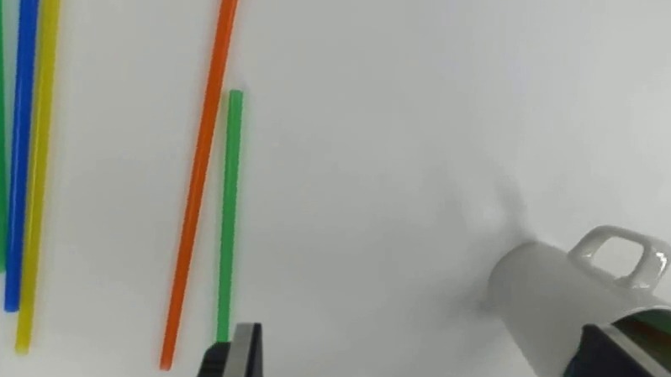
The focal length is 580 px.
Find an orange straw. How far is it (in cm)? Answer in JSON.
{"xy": [201, 157], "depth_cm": 32.7}
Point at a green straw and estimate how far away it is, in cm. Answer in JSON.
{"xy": [229, 217], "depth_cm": 34.9}
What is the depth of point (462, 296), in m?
0.419
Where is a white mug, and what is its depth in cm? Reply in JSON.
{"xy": [551, 295], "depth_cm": 35.1}
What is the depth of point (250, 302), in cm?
38.2
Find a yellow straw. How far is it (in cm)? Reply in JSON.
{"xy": [39, 165], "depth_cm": 31.0}
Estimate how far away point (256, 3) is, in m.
0.296
